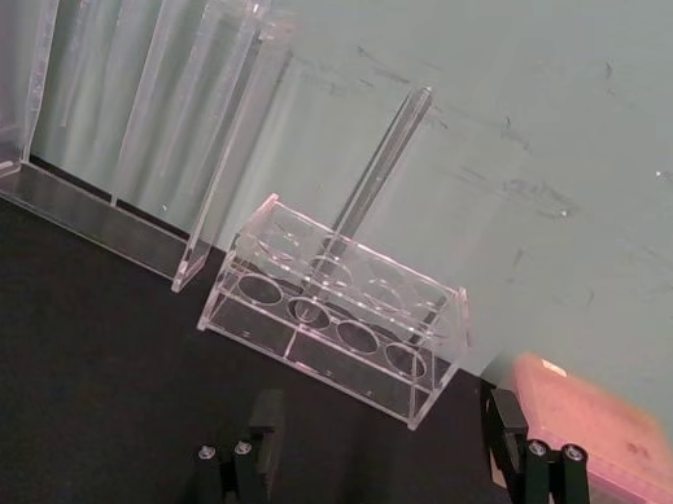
Q1. Which is nearer in depth, the point at [104, 139] or the point at [621, 64]? Use a full sentence.
A1. Of the point at [104, 139] and the point at [621, 64], the shallower in depth is the point at [621, 64].

Q2. What's the z-distance of the point at [40, 134] from the camera? Use a full sentence.
A2. The point at [40, 134] appears at a camera distance of 39.8 centimetres.

Q3. Which is the more faraway one, the point at [230, 222] or the point at [438, 49]? Use a full sentence.
A3. Out of the point at [230, 222] and the point at [438, 49], the one further from the camera is the point at [230, 222].

Q4. What's the distance to the point at [512, 351] from the camera position? Use a full sentence.
A4. The range from the camera to the point at [512, 351] is 40.0 centimetres.

Q5. From the camera, how far is the point at [424, 375]? Use a full sentence.
A5. The camera is separated from the point at [424, 375] by 36.8 centimetres.

